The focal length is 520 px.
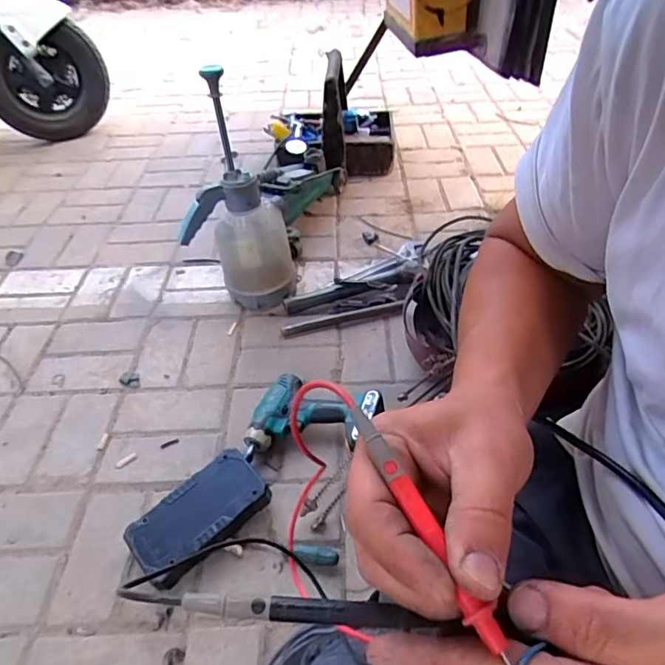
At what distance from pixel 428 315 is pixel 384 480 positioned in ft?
2.469

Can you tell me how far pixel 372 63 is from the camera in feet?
6.651

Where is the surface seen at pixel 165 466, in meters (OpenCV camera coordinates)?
(-0.269, 0.217, 0.836)

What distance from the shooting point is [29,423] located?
2.954ft

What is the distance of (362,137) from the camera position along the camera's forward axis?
1508 millimetres

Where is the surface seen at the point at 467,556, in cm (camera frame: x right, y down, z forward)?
(4.8, 7.9, 18.3)

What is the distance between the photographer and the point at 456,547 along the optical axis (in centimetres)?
18.5

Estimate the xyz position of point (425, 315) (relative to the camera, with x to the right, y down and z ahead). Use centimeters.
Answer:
(16.9, -3.0, 93.6)

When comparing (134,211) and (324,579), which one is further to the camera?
(134,211)

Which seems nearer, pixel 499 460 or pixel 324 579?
pixel 499 460

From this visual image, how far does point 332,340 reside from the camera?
102.7cm

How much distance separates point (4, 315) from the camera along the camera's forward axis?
3.628ft

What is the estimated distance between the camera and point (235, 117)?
5.897 ft

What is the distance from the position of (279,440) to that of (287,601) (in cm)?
66.1

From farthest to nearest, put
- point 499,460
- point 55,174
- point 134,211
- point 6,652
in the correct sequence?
point 55,174 → point 134,211 → point 6,652 → point 499,460

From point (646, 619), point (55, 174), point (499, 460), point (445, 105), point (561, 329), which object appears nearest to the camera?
point (646, 619)

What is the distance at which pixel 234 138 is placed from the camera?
5.559ft

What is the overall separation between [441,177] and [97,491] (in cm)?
118.6

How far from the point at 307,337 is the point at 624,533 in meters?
0.765

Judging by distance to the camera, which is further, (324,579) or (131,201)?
(131,201)

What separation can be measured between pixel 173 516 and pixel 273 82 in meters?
1.821

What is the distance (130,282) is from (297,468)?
0.631 meters

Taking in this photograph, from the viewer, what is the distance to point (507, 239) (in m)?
0.410
